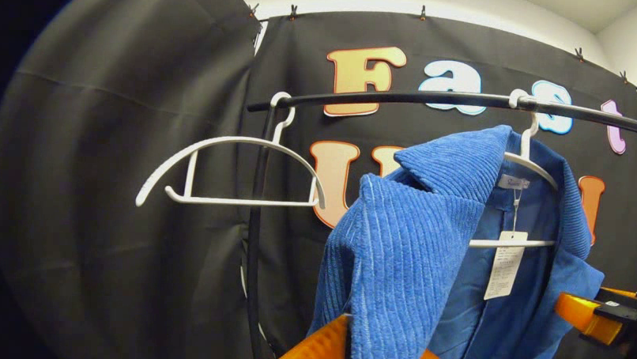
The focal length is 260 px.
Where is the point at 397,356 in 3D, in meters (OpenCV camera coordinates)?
(0.026, 0.075, 0.069)

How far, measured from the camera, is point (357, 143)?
0.740m

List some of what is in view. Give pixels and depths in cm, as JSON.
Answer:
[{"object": "jacket", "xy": [410, 251], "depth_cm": 9.6}, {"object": "rail", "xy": [458, 99], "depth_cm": 24.9}]

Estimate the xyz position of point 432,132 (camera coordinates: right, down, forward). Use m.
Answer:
(0.331, -0.163, 0.680)

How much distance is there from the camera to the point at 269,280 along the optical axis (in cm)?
84.2

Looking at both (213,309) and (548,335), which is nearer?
(548,335)

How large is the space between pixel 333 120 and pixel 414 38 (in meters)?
0.481

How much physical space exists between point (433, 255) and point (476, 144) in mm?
102

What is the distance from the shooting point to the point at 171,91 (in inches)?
23.11

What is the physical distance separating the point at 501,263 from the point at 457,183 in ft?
0.628

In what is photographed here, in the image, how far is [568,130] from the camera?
20.96 inches

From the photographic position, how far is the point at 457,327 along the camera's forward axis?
0.226 metres

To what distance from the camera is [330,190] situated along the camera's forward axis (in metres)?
0.742

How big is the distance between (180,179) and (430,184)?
0.696 meters

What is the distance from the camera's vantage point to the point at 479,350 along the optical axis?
22.8 centimetres

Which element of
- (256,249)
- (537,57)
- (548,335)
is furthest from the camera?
(537,57)

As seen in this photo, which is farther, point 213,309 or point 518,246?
point 213,309

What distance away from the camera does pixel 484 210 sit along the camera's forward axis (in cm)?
21.9
